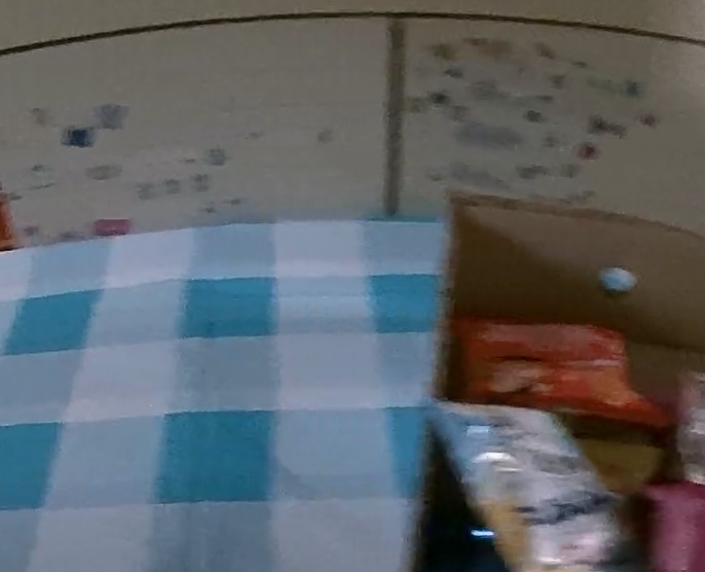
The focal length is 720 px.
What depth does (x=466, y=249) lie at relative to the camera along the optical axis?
14.73 inches

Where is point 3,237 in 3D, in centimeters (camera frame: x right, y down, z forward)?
(-34.6, -6.0, 66.9)

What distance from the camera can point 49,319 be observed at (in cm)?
41.8

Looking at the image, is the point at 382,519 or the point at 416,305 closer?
the point at 382,519

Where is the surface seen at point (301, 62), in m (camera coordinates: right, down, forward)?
(-0.029, -0.138, 0.430)

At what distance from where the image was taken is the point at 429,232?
1.611 feet

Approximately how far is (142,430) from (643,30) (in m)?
0.394

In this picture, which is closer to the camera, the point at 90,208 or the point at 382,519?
the point at 382,519

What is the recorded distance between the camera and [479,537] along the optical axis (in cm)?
23.2

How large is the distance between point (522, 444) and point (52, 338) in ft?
0.944

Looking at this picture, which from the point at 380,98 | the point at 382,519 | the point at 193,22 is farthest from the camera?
the point at 380,98

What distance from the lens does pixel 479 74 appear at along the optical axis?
17.53 inches

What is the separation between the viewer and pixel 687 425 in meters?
0.273

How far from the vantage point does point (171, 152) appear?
45.5 centimetres

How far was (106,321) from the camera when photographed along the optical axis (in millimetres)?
413

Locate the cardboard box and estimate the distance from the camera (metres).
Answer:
(611, 243), 0.367 metres

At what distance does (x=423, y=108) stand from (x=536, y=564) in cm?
32.3

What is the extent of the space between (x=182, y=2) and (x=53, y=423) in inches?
9.89
